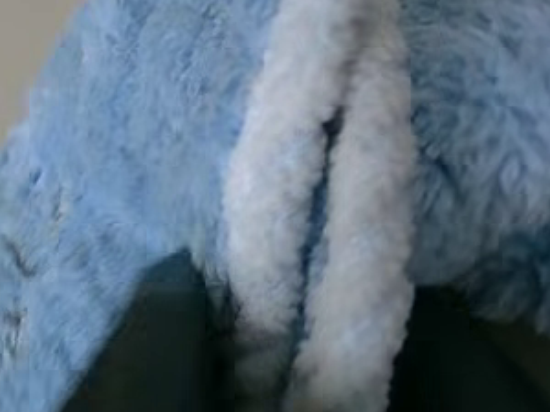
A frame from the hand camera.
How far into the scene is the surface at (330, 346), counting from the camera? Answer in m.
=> About 0.066 m.
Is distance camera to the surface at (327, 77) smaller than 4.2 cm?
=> No.
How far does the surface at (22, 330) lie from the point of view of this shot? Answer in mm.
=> About 123 mm.
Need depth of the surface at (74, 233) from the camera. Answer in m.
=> About 0.119 m.
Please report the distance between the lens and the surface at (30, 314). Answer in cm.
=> About 12.2 cm.
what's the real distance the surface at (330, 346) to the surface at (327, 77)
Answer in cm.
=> About 2.5 cm.
